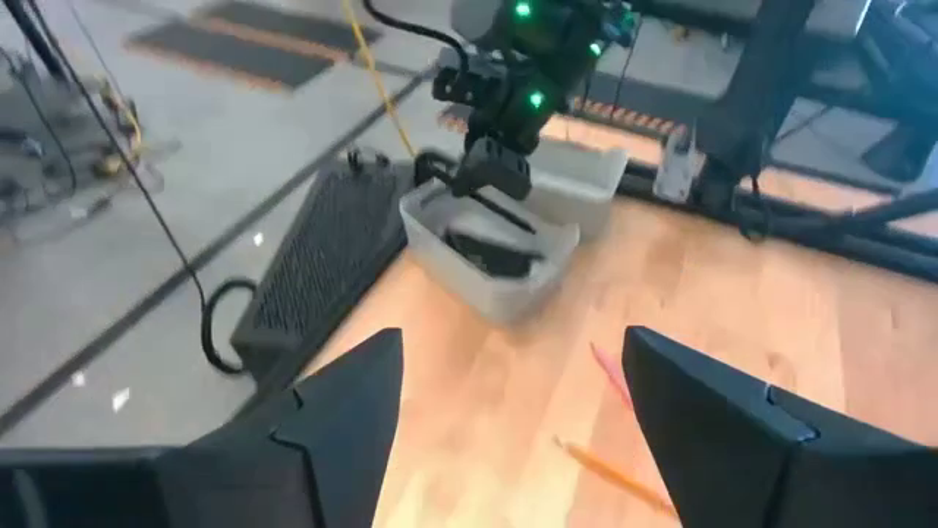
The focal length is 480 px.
In the gripper's own frame, what is the left/right and up/down move toward the orange pencil at pixel (581, 455)?
Answer: 93mm right / 267mm down.
How far does the hand have to reach forward to get level with the orange pencil at pixel (581, 455)?
Answer: 268mm.
